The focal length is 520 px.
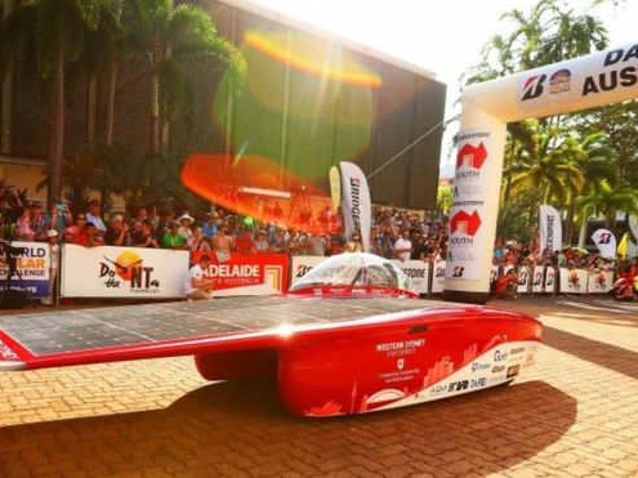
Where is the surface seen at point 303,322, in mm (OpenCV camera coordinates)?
(-117, 636, 3984)

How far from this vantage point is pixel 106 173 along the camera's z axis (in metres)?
16.8

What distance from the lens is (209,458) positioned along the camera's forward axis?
10.9 feet

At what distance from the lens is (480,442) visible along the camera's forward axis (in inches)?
152

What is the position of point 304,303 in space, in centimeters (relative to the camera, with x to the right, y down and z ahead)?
(-14, 62, 504)

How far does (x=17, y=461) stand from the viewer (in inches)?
121

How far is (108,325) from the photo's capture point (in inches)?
146

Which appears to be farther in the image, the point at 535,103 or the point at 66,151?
the point at 66,151

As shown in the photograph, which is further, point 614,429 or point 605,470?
point 614,429

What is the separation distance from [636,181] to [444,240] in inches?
773

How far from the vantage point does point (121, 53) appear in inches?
626

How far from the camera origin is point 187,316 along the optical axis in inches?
167

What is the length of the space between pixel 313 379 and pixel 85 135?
64.9ft

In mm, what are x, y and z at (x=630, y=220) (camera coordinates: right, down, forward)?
(24334, -1407, 40727)

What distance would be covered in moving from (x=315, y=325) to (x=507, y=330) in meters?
2.36

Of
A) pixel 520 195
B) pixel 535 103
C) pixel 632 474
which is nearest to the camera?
pixel 632 474

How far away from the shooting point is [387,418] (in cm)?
431

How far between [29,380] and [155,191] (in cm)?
1312

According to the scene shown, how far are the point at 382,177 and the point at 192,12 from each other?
637 inches

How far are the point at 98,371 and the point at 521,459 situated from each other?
13.0ft

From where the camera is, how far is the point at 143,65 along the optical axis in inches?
861

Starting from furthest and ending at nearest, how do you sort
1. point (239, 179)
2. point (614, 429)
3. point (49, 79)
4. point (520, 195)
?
1. point (520, 195)
2. point (239, 179)
3. point (49, 79)
4. point (614, 429)

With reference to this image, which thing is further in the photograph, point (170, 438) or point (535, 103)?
point (535, 103)
